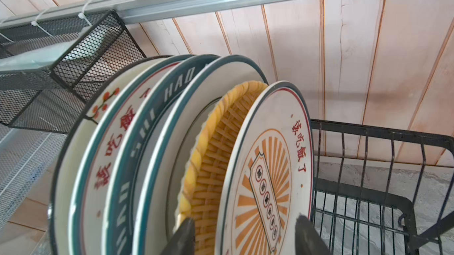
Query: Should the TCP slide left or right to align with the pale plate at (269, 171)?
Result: Going by the photo, right.
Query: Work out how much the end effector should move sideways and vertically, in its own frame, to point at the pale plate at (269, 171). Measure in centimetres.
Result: It's 2.2 centimetres right and 3.8 centimetres down in the gripper's frame.
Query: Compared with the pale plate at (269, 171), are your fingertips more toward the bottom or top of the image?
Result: The fingertips are closer to the bottom edge than the pale plate at (269, 171).
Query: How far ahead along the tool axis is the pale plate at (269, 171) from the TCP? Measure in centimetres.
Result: 7.3 centimetres forward.
